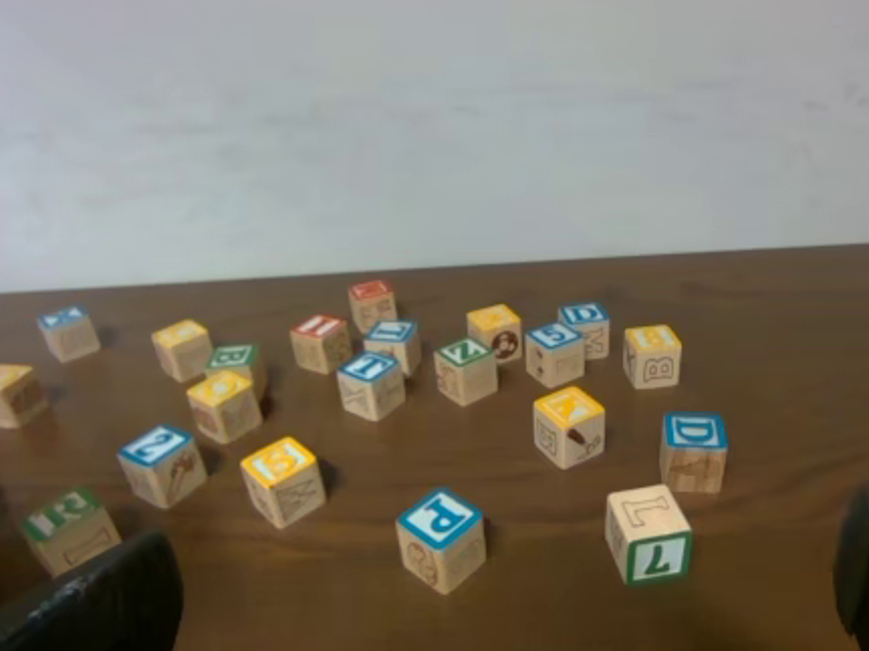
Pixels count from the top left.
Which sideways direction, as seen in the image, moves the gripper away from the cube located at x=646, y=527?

Left

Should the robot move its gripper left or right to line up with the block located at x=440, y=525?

Left

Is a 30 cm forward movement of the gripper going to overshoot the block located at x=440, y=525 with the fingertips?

Yep

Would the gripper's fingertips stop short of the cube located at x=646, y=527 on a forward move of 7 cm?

Yep

